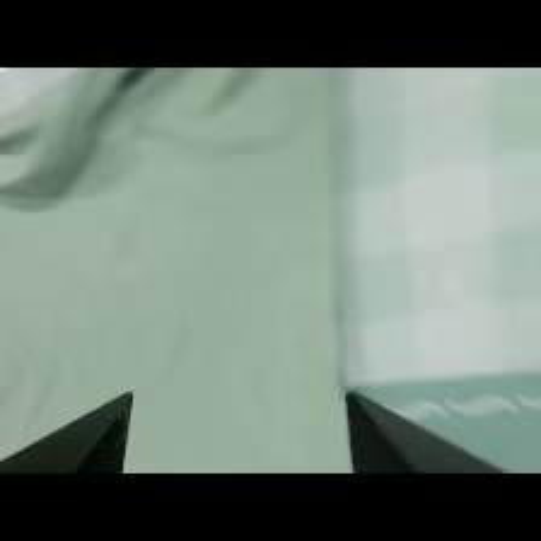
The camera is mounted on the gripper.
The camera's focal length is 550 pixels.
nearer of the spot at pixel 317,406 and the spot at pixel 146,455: the spot at pixel 317,406
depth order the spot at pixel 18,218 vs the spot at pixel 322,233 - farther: the spot at pixel 18,218
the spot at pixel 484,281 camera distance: 28.5cm
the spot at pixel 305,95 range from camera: 31.9cm
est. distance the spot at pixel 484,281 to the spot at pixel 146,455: 27.8cm
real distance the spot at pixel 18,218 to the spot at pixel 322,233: 27.3cm
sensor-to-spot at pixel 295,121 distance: 32.4cm
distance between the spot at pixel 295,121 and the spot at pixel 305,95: 1.5cm
